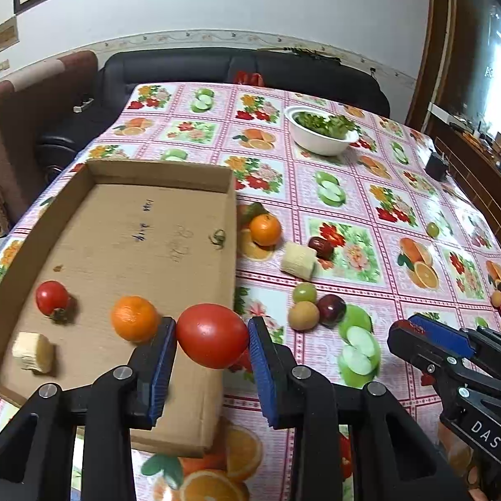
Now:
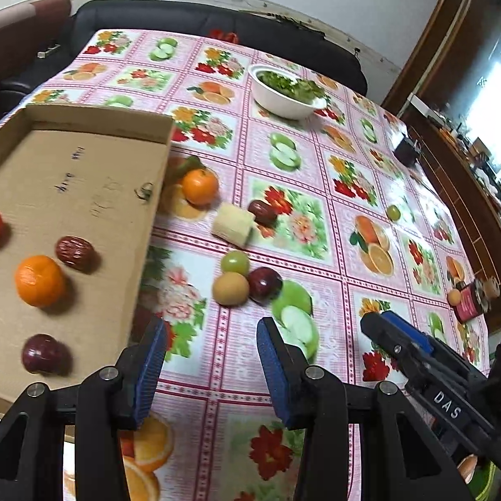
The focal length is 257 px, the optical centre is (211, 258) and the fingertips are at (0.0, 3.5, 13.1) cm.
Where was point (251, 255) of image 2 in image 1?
[316, 285]
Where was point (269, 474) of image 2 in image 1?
[345, 476]
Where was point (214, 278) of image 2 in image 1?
[288, 308]
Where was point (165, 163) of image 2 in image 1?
[235, 212]
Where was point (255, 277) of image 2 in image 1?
[323, 304]
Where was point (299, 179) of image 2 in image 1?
[346, 212]
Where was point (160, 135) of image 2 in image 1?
[221, 185]
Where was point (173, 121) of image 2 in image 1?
[231, 171]
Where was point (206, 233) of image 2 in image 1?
[276, 270]
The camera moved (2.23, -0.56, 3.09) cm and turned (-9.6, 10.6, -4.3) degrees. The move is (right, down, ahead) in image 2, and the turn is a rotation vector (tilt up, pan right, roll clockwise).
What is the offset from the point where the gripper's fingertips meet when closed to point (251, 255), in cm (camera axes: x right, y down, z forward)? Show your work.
In image 1: (316, 285)
Lens distortion: too large to triangulate
Depth ≈ 22.8 cm
Right of the camera = (x − centre x) × depth ÷ focal length = (251 − 211) × 22.8 ÷ 257 = 3.5 cm
Down from the camera = (y − centre y) × depth ÷ focal length = (255 − 258) × 22.8 ÷ 257 = -0.3 cm
Offset = (right, down, depth) − fingertips = (3.5, -0.3, 22.8) − (0.0, 3.5, 13.1) = (3.5, -3.8, 9.7) cm
Is that point where the fingertips would close? no
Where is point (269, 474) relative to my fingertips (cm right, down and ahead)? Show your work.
In image 1: (345, 476)
Lens distortion: too large to triangulate
Depth ≈ 12.9 cm
Right of the camera ≈ 4.1 cm
Down from the camera ≈ 15.2 cm
Offset = (right, down, depth) − fingertips = (4.1, 15.2, 12.9) − (0.0, 3.5, 13.1) = (4.1, 11.7, -0.2) cm
Is that point where the fingertips would close? no
